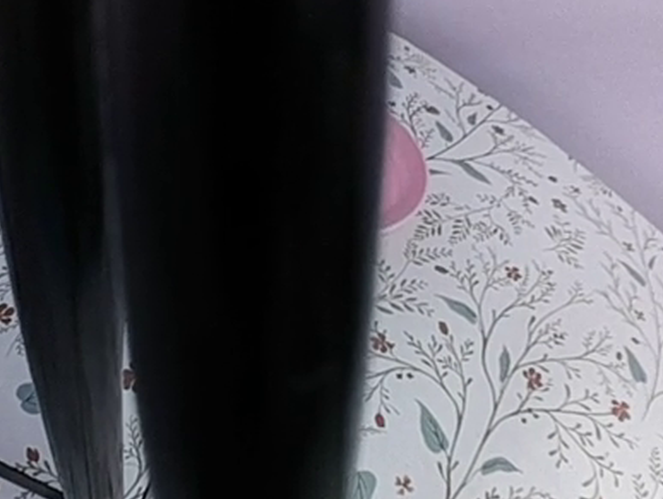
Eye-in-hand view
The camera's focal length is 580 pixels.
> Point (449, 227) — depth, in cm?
43
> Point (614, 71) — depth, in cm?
55
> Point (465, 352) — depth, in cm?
35
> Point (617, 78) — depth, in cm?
56
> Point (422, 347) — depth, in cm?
35
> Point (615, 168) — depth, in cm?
59
